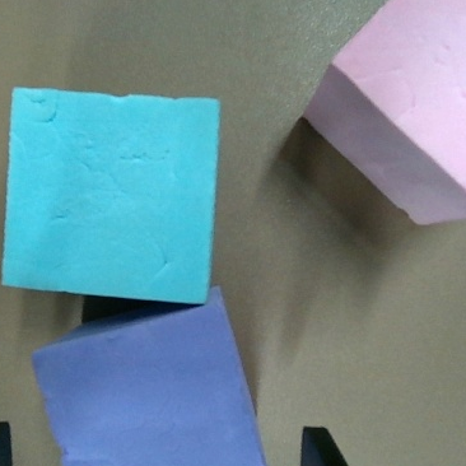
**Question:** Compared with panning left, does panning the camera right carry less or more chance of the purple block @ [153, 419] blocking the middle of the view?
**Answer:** Less.

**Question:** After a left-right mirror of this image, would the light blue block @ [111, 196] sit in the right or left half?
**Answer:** Right.

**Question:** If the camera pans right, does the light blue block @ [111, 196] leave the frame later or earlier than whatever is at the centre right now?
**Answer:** Earlier.

